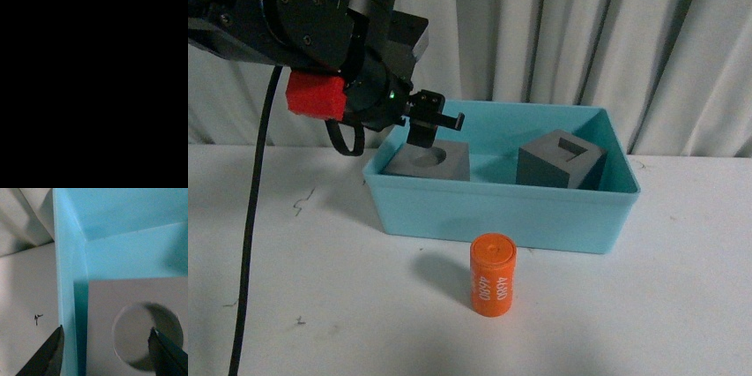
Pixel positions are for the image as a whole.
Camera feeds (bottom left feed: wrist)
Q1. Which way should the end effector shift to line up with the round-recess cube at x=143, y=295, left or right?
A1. right

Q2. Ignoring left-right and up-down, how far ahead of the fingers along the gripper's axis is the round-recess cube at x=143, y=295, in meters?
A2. 0.050

